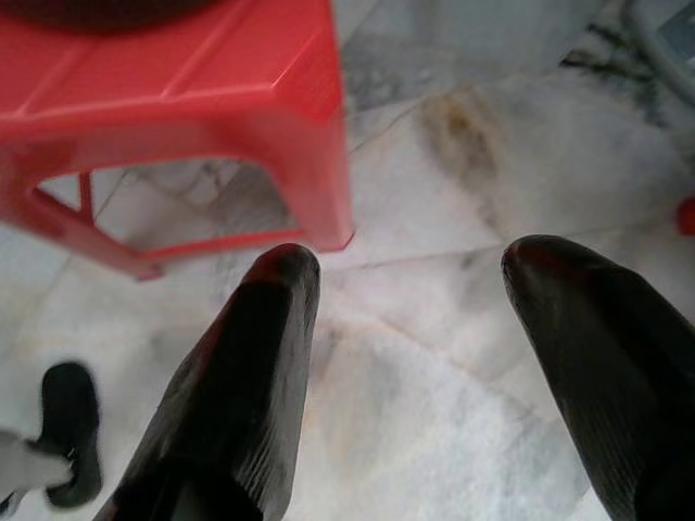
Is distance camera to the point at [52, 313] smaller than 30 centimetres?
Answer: No
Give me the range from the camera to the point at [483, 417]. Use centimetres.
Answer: About 62.9 centimetres
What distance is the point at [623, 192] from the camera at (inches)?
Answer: About 30.4 inches
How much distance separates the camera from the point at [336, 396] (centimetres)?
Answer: About 62.5 centimetres
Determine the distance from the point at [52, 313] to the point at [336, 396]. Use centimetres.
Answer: About 41.7 centimetres
